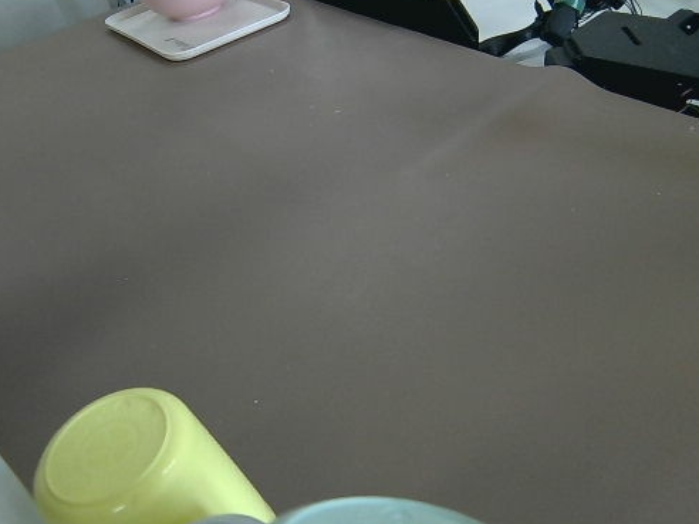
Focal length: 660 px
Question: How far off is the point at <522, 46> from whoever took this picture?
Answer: I'd estimate 998 mm.

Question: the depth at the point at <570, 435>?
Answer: 385 mm or so.

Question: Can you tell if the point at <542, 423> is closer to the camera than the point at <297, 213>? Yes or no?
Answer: yes

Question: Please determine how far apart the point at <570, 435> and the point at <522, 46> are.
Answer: Somewhere around 757 mm.

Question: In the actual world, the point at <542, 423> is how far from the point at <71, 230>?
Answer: roughly 468 mm

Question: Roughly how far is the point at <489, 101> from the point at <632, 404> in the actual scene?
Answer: ~399 mm

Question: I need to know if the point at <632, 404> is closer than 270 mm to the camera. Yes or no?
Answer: no

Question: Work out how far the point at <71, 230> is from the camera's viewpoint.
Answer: Close to 630 mm.

